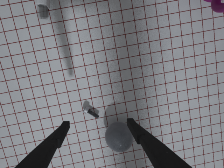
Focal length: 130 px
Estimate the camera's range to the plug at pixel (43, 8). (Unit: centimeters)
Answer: I'd say 16.1 centimeters.
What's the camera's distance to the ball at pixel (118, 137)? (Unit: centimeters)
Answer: That's 16.9 centimeters.
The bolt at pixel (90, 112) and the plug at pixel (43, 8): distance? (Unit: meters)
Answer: Around 0.152 meters, point to point.
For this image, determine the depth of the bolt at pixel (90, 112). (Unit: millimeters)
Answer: 191 millimeters.
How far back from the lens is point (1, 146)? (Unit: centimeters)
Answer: Around 18.8 centimeters.
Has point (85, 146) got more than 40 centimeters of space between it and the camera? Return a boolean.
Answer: False
